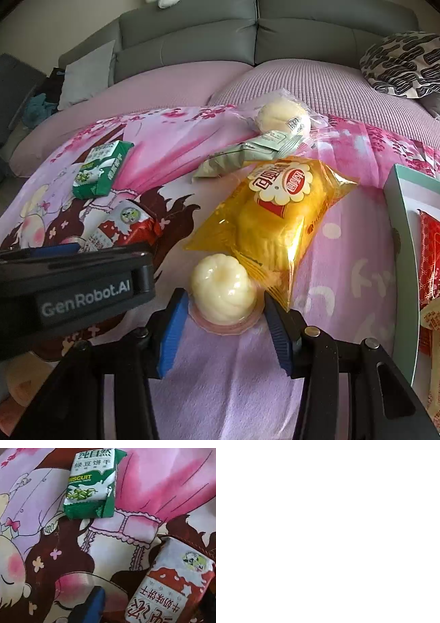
What's the range from the camera to the red-and-white biscuit packet located at <172, 590>?
a: 5.7 centimetres b: 14.5 centimetres c: 9.1 centimetres d: 23.3 centimetres
c
Give me the range from the camera to pixel <41, 497>.
a: 8.3 centimetres b: 17.0 centimetres c: 34.8 centimetres d: 4.0 centimetres
b
So how far away from us is pixel <51, 580> in this picture?
a: 13.5 centimetres b: 19.8 centimetres
a
Depth-wise, which is further back, pixel <197, 461> or pixel <35, 589>?
a: pixel <35, 589> b: pixel <197, 461>
b
